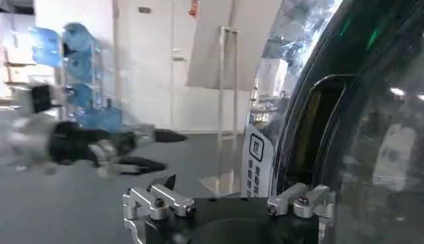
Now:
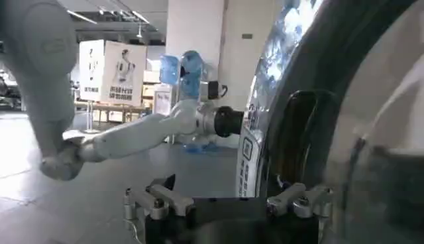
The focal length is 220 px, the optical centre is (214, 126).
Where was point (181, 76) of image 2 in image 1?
[65, 55]
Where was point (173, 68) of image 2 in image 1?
[52, 45]
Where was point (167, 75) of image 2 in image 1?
[43, 53]
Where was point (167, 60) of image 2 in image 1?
[41, 34]
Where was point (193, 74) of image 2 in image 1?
[82, 53]
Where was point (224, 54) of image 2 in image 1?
[120, 30]
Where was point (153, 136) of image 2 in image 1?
out of view
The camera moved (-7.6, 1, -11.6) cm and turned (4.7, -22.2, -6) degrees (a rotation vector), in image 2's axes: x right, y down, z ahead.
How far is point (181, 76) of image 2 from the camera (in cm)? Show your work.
Match in image 1: (65, 55)
Lens distortion: small
With the camera's turn undone = (65, 55) rotated by (-4.7, 22.2, 6) degrees = (175, 75)
Disparity in x = 175 - 181 = -6 px, too small to triangulate
Estimated depth ~ 281.7 cm
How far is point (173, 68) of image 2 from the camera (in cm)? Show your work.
Match in image 1: (52, 45)
Lens distortion: small
With the camera's turn undone = (52, 45) rotated by (-4.7, 22.2, 6) degrees = (167, 67)
Disparity in x = 167 - 173 = -6 px, too small to triangulate
Estimated depth ~ 281.6 cm
